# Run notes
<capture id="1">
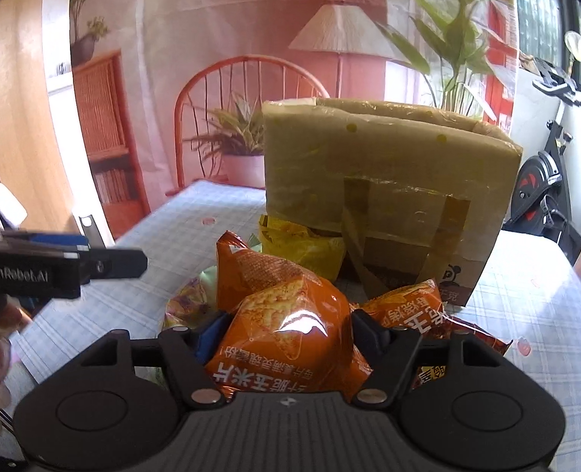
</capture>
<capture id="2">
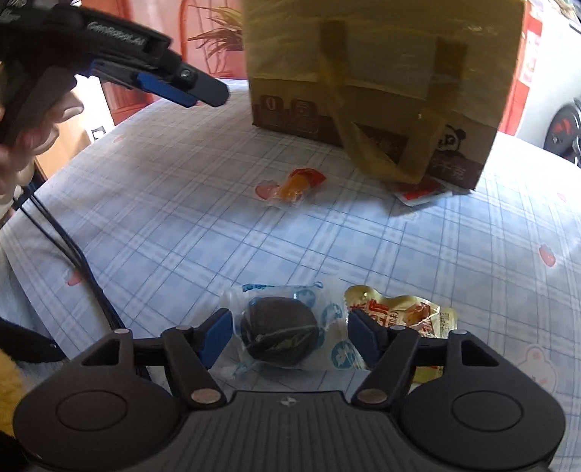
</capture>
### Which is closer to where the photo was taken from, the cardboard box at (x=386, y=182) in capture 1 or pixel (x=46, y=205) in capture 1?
cardboard box at (x=386, y=182) in capture 1

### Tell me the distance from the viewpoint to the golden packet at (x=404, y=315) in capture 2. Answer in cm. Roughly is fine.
17

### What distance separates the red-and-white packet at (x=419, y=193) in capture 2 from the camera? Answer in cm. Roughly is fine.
25

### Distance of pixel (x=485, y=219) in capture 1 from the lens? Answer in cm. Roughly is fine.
25

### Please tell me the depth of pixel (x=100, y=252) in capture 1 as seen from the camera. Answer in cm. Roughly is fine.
13

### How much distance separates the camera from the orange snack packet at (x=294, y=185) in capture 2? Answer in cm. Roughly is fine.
26

